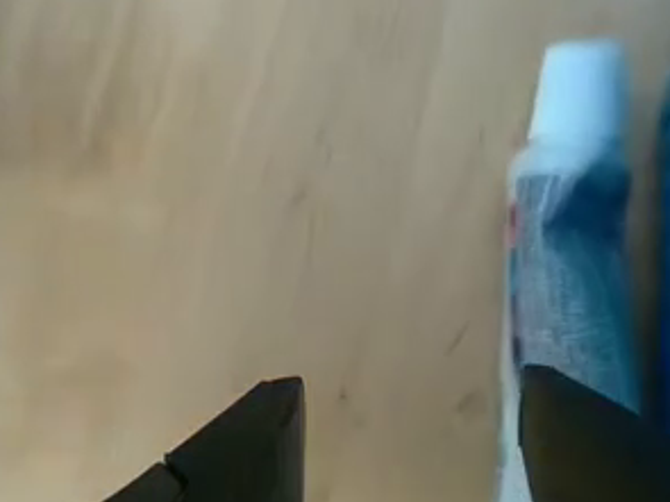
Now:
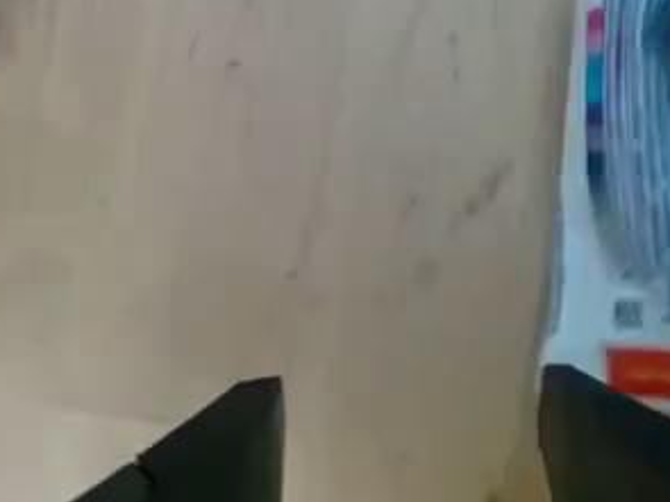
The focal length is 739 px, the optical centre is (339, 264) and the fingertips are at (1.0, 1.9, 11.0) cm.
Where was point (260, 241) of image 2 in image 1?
[308, 364]
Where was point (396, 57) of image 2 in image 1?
[448, 206]
